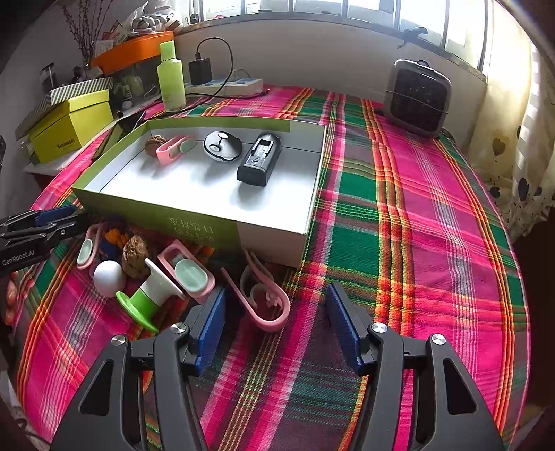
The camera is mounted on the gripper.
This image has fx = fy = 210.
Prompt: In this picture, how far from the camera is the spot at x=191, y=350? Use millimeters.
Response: 67mm

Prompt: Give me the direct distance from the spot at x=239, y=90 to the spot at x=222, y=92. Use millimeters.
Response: 40mm

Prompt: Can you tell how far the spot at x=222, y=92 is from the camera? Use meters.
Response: 0.379m

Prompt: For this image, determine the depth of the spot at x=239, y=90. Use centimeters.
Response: 37.0cm

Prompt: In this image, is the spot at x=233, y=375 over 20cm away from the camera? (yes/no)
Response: No

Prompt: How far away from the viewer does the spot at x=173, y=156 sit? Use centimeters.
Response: 21.3cm

